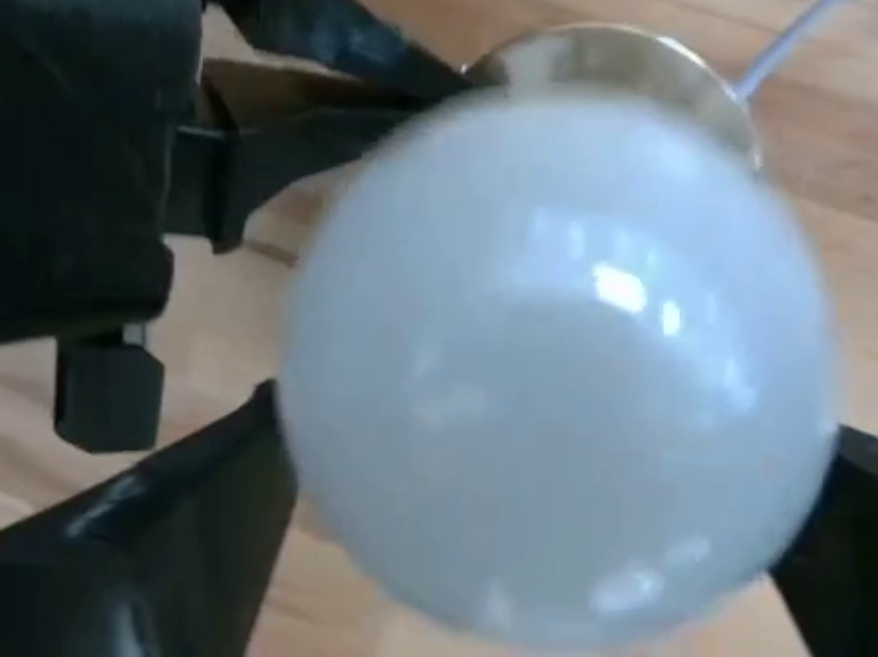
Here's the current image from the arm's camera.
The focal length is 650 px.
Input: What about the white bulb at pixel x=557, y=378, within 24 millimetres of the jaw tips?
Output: No.
